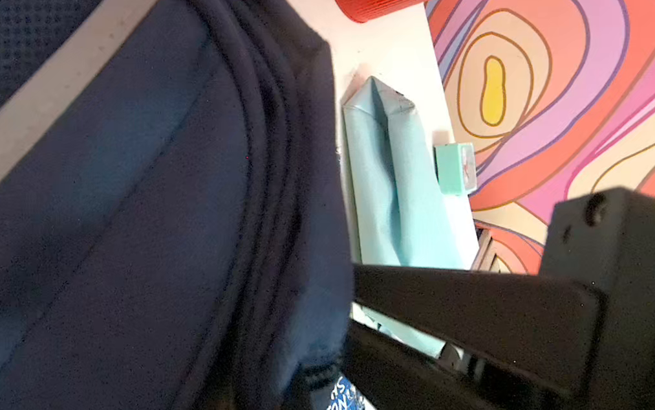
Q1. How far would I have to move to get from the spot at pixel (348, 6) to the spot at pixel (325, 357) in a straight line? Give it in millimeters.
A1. 384 mm.

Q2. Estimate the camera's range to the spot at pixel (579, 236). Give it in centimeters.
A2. 11.9 cm.

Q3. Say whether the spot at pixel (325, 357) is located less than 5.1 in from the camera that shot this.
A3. Yes.

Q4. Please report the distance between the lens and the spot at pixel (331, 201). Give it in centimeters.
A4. 9.6 cm.

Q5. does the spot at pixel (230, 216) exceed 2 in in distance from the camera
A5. Yes.

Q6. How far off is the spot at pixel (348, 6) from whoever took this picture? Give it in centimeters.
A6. 41.8 cm.

